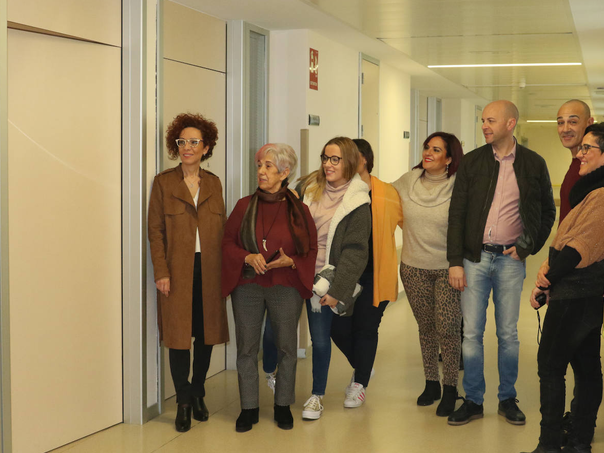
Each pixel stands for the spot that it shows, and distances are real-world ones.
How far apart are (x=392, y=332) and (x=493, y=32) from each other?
8.84 feet

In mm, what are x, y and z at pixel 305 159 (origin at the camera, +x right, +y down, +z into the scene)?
(23, -511, 5427)

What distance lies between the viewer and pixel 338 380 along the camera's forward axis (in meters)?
4.85

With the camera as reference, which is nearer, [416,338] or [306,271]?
[306,271]

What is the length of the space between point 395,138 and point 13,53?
5.69 meters

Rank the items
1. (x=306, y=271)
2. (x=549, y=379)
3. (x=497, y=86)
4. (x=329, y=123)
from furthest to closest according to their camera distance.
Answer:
1. (x=497, y=86)
2. (x=329, y=123)
3. (x=306, y=271)
4. (x=549, y=379)

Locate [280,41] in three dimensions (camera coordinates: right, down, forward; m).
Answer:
(-0.16, -1.44, 5.52)

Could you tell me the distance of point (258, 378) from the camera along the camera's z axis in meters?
4.09

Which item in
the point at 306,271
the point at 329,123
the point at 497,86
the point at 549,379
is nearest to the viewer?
the point at 549,379

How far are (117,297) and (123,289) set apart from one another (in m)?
0.06

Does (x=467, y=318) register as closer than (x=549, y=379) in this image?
No

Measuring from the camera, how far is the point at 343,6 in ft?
15.5

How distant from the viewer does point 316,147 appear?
5.75 metres

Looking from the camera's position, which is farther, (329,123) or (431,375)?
(329,123)

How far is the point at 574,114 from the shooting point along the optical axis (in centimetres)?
394

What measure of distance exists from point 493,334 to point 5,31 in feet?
15.6

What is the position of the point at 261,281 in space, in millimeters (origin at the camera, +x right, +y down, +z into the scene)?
(-214, 296, 3778)

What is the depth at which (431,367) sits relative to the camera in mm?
4285

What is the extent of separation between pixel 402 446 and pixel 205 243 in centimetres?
149

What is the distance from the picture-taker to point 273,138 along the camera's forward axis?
218 inches

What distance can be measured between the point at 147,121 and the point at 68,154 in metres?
0.53

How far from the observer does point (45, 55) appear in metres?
3.35

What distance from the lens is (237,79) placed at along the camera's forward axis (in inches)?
199
